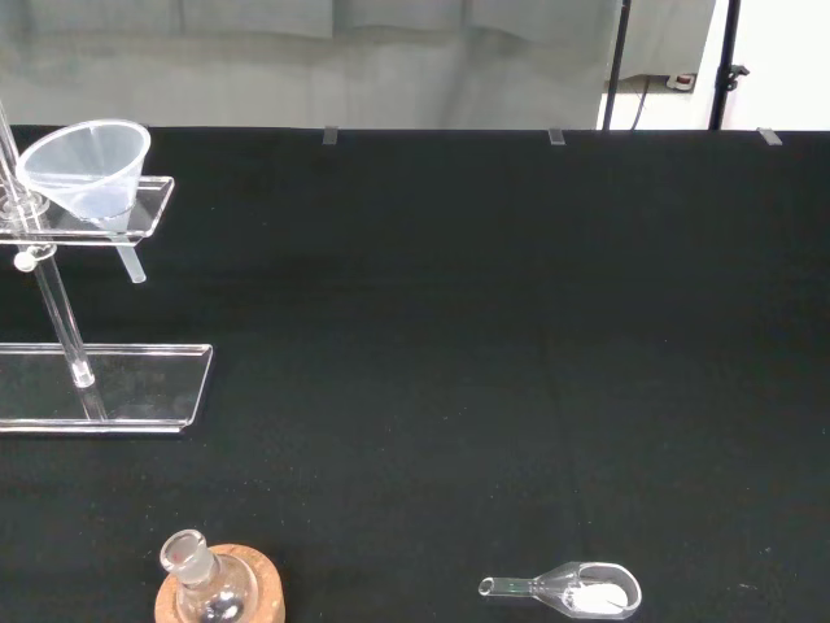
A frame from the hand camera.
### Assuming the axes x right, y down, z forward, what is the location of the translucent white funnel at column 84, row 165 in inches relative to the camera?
[-9.1, -4.0, 21.7]

